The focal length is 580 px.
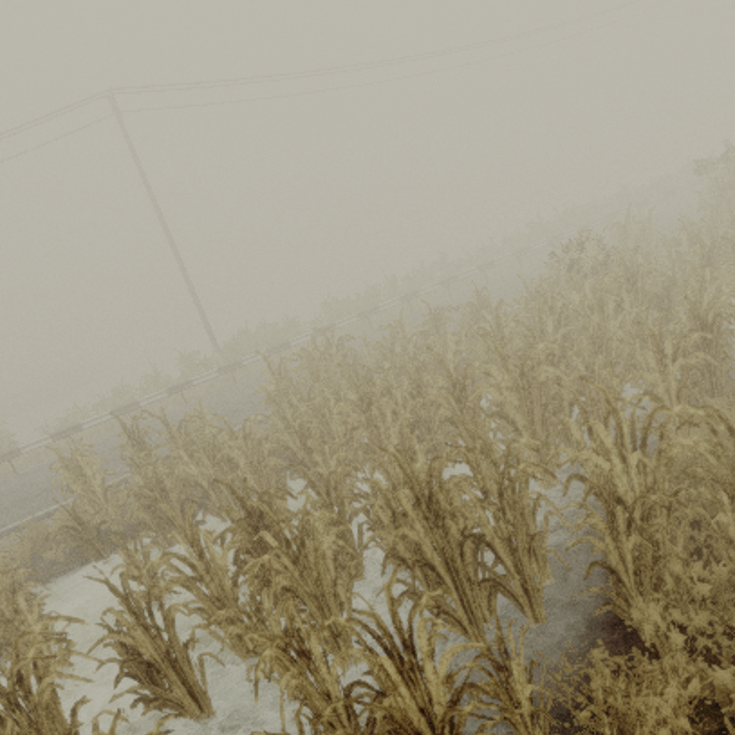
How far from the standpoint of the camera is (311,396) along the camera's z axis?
36.6ft

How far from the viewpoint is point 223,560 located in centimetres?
513

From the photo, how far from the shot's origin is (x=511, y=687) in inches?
124

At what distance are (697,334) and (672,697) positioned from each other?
4217mm

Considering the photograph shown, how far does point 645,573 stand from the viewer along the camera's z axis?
395 cm

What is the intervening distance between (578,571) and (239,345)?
67.9 feet

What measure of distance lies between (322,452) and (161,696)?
3852 mm

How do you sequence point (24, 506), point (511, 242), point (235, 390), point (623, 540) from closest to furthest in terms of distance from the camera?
point (623, 540) → point (24, 506) → point (235, 390) → point (511, 242)

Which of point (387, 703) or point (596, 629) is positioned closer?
point (387, 703)

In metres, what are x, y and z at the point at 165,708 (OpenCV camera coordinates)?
(-1.98, 3.35, 5.26)

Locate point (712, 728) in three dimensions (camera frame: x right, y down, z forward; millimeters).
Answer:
(2139, 2242, 3254)

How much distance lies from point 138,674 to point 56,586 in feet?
18.4

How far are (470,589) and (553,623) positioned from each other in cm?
78

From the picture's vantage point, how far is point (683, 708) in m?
2.96

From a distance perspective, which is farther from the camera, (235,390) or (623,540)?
(235,390)

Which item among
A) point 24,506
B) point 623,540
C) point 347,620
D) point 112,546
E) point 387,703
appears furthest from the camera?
point 24,506

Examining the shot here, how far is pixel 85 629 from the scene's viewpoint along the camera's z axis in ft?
27.0

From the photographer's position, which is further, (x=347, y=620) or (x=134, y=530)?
(x=134, y=530)

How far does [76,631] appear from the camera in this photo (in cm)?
830

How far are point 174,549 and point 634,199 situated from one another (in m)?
31.5

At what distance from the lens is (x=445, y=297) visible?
90.9 feet

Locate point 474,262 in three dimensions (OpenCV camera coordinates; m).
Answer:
(5.07, -4.72, 28.26)
